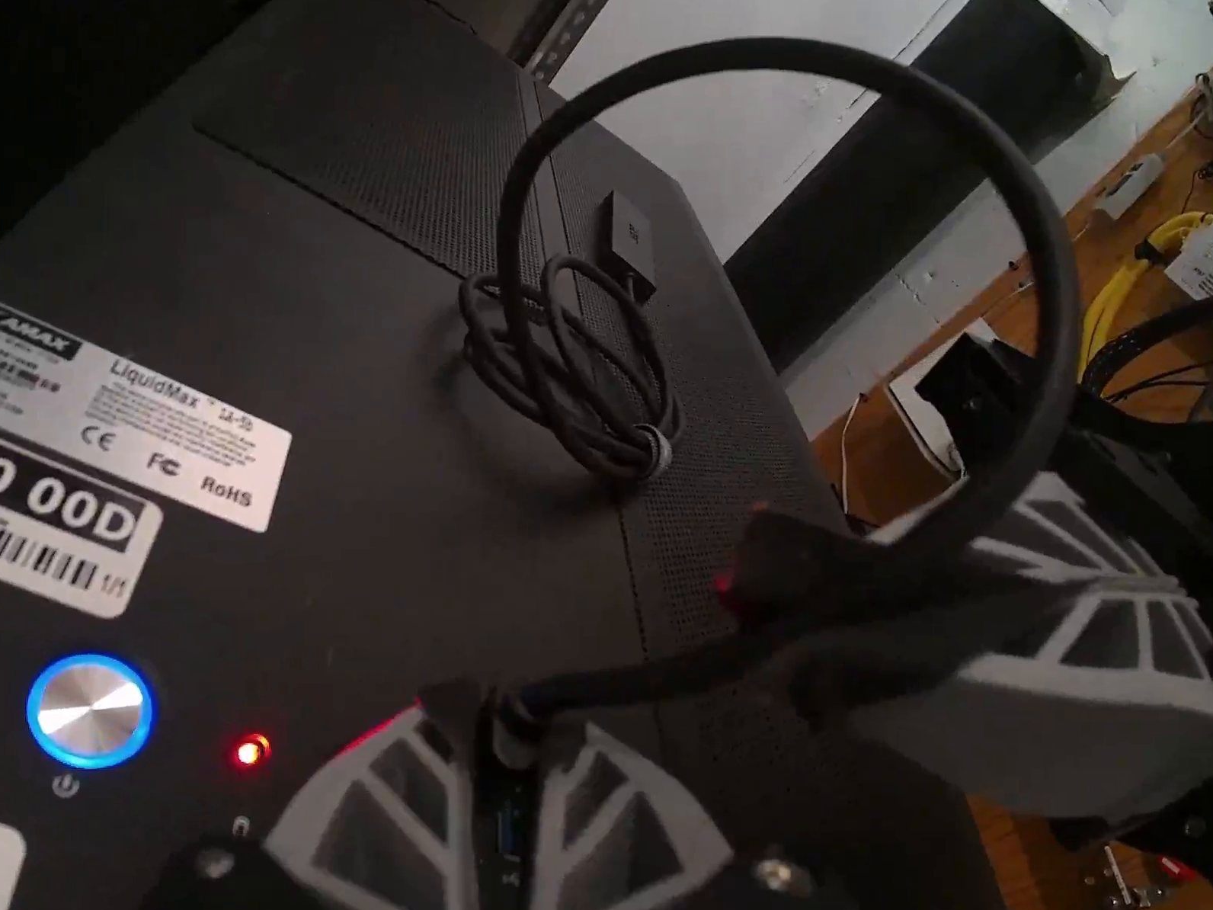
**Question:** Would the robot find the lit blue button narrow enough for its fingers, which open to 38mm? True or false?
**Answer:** true

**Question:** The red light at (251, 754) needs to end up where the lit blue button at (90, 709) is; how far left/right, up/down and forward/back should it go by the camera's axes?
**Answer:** left 21mm, up 9mm and back 11mm

